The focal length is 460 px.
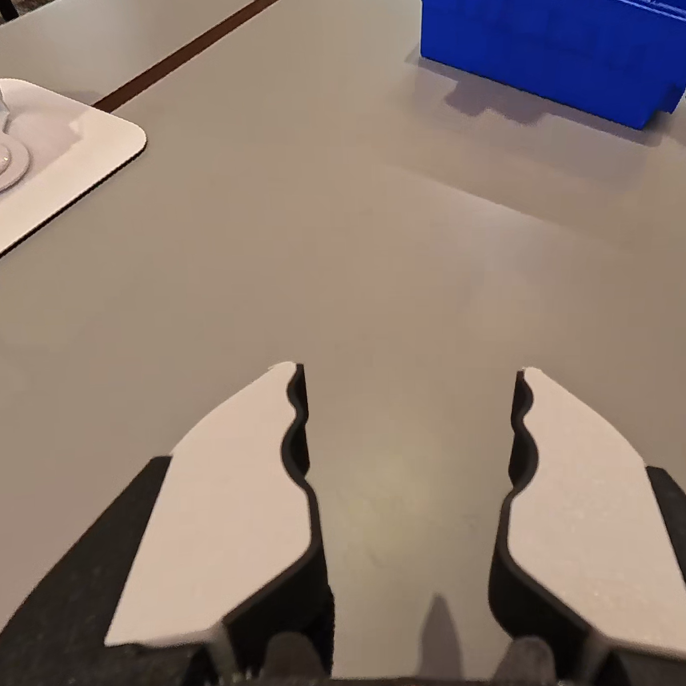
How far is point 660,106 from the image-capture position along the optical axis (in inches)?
18.37

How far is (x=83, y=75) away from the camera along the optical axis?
51.7 cm

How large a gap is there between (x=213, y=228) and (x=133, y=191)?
0.247 feet

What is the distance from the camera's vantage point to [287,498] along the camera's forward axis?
81 millimetres

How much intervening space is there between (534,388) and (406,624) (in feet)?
0.56

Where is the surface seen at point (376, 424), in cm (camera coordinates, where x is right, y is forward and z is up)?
(2.3, 28.5, -5.2)

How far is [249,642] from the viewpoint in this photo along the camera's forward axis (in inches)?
2.49

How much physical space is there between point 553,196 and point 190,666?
0.46 meters

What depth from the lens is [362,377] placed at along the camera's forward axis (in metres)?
0.31

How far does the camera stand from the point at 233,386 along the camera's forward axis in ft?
1.00

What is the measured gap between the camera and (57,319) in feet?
1.11

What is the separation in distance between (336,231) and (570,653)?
362 millimetres

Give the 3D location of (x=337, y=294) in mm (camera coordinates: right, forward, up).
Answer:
(0, 351, 33)

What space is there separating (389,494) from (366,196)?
0.27 metres

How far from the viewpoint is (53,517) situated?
25.8 centimetres

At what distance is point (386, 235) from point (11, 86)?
1.191 feet

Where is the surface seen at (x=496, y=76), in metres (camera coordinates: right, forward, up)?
(0.179, 0.538, 0.295)

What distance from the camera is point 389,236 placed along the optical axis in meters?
0.39
